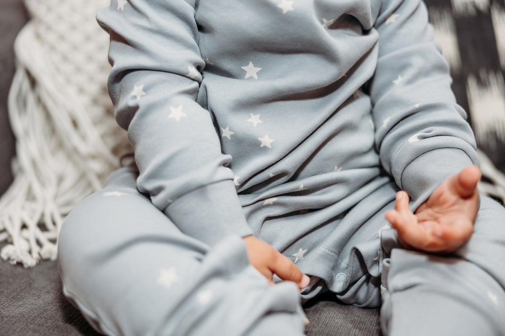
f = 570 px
[INFO] the sleeve cuff seen at column 209, row 213 camera distance: 45 cm
[INFO] point column 368, row 214 → the sleeve cuff seen at column 209, row 213 length: 16 cm
[INFO] camera depth of point column 368, row 214: 52 cm
[INFO] point column 155, row 126 camera range: 47 cm
[INFO] nearest to cam (point column 443, row 164|point column 110, row 227): Point column 110, row 227
[INFO] estimated 3D distance, point column 443, row 164 to point column 155, row 126: 25 cm
